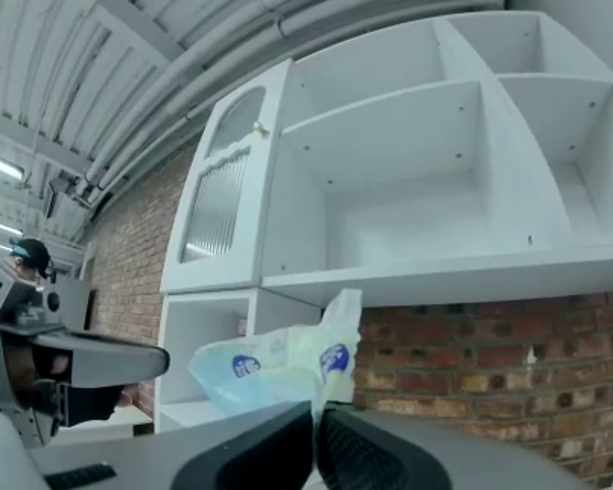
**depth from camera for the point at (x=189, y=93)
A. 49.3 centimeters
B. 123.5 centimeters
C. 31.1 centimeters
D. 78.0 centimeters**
B. 123.5 centimeters

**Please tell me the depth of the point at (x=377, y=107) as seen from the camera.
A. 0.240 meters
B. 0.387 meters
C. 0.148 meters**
B. 0.387 meters

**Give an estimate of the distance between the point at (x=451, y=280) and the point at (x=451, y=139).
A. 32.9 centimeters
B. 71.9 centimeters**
A. 32.9 centimeters

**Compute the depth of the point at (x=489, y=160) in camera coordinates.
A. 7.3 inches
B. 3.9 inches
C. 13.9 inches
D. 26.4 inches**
C. 13.9 inches

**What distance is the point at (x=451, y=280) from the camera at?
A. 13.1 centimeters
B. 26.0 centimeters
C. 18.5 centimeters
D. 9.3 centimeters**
B. 26.0 centimeters

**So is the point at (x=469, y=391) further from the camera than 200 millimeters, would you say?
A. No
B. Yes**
B. Yes

